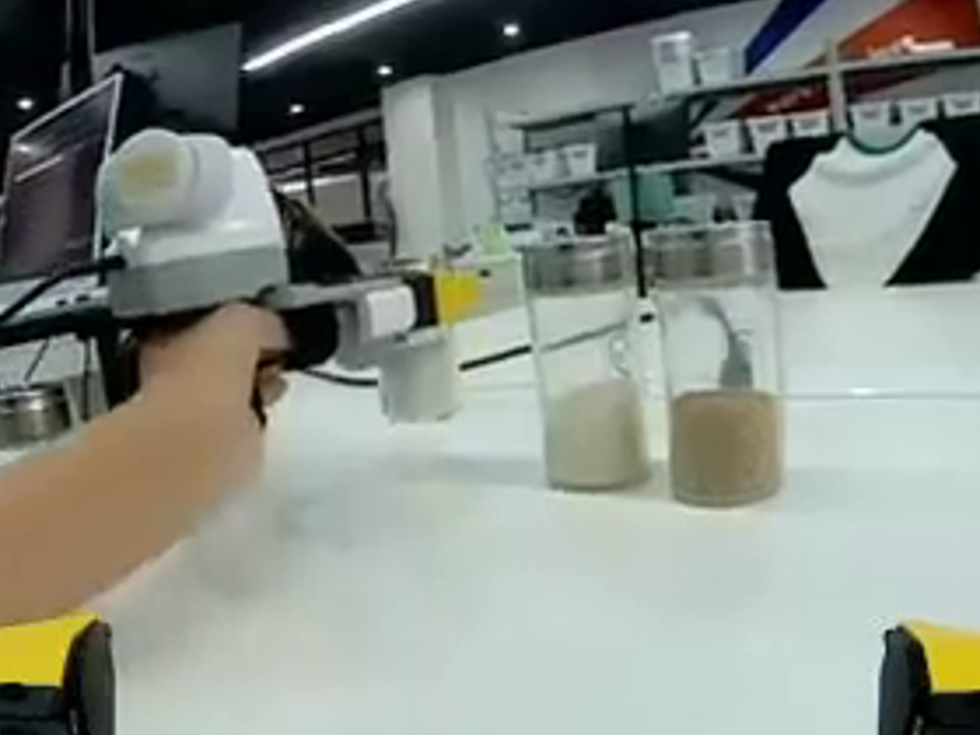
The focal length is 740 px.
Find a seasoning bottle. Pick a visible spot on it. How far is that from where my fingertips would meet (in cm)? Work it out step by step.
Where the fingertips would meet: pixel (557, 605), depth: about 12.8 cm
Seasoning bottle: pixel (708, 271), depth: about 30.2 cm
Ahead = object depth - fingertip depth = 30.2 - 12.8 = 17.4 cm
Right of the fingertips: about 7.8 cm
Down from the fingertips: about -6.9 cm
Distance = sqrt(ahead^2 + right^2 + down^2) = sqrt(17.4^2 + 7.8^2 + (-6.9)^2) = 20.3 cm
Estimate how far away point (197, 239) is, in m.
0.275
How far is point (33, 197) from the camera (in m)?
0.820
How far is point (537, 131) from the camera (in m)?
5.744
